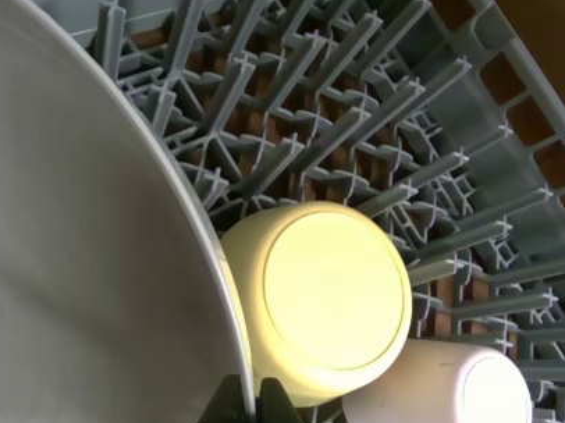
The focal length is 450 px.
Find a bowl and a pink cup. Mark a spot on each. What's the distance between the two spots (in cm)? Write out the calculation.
Bowl: pixel (323, 305), depth ≈ 22.6 cm
Pink cup: pixel (455, 404), depth ≈ 21.8 cm
Gap in the image plane ≈ 7.9 cm
Depth gap = 22.6 − 21.8 = 0.8 cm
Total distance = √(gap in the image plane² + depth gap²) = √(7.9² + 0.8²) = 7.9 cm
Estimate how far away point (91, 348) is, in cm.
12.7
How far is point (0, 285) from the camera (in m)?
0.13
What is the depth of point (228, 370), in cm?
11.1
